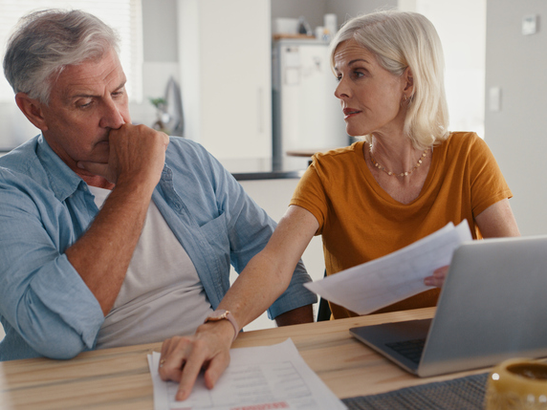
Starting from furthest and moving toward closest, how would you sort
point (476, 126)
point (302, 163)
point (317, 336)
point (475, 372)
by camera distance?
1. point (476, 126)
2. point (302, 163)
3. point (317, 336)
4. point (475, 372)

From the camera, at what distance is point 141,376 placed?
0.76 metres

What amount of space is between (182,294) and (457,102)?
5.94 metres

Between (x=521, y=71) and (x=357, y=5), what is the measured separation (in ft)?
7.79

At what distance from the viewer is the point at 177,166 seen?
1317 mm

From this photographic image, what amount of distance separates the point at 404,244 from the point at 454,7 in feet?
18.2

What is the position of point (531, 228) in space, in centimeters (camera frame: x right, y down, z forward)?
(145, 13, 312)

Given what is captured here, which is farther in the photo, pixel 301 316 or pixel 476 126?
pixel 476 126

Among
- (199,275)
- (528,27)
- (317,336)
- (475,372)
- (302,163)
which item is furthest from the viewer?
(528,27)

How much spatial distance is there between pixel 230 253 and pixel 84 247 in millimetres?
471

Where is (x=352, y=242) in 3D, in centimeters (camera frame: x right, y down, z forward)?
(18, 9, 129)

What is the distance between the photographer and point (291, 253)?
113 centimetres

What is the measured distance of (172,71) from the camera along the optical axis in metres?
5.35

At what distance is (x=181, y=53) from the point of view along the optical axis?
527 centimetres

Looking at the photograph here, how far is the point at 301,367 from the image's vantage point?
76 cm

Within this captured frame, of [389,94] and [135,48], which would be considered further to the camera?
[135,48]

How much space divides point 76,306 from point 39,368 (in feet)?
0.42

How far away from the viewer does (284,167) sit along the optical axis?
228cm

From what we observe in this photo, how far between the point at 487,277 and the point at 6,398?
600mm

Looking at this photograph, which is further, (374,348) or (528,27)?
(528,27)

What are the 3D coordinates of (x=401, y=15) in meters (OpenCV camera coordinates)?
(0.30, -0.44, 1.30)

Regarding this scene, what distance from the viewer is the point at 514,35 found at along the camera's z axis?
3.11 metres

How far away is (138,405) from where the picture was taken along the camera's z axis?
2.23 feet
